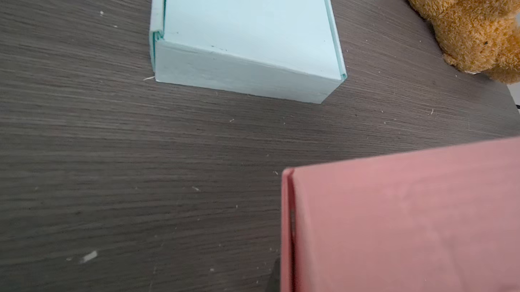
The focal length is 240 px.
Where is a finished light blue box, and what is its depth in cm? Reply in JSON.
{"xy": [243, 33], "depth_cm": 17.9}
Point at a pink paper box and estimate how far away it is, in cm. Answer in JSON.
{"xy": [452, 252], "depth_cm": 5.3}
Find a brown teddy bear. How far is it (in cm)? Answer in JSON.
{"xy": [471, 11], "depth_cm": 36.4}
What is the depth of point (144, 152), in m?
0.158
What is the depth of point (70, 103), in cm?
14.9
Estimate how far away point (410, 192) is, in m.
0.063
